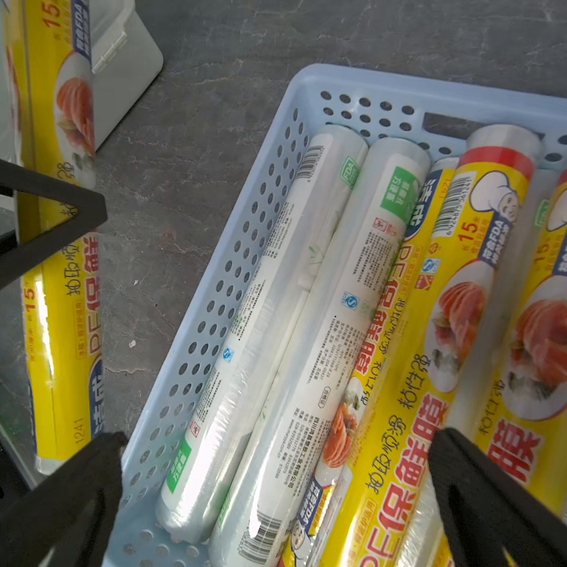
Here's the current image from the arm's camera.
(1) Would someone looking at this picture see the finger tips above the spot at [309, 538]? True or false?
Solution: true
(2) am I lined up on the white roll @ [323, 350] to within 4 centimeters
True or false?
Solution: false
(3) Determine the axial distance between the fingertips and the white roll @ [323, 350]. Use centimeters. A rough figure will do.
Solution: 11 centimeters
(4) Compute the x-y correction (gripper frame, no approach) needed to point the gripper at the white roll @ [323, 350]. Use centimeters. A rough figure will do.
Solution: 3 centimeters right, then 5 centimeters down
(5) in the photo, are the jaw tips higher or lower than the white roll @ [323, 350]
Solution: lower
